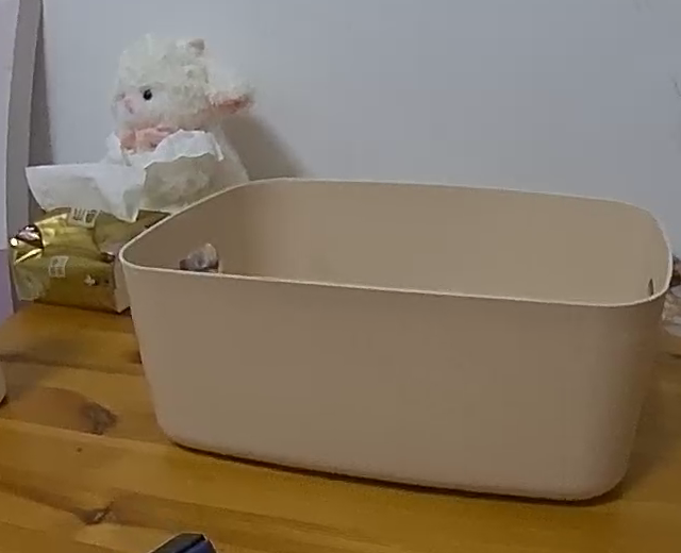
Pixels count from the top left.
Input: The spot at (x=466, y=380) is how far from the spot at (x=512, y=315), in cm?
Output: They're about 4.1 cm apart.
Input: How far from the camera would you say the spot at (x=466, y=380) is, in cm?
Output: Its depth is about 36.4 cm.
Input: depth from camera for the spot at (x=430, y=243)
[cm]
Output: 55.7 cm or so.
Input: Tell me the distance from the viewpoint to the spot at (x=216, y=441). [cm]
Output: 43.9 cm.
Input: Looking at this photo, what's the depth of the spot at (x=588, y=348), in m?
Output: Somewhere near 0.341 m.
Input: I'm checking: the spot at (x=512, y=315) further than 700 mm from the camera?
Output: No.
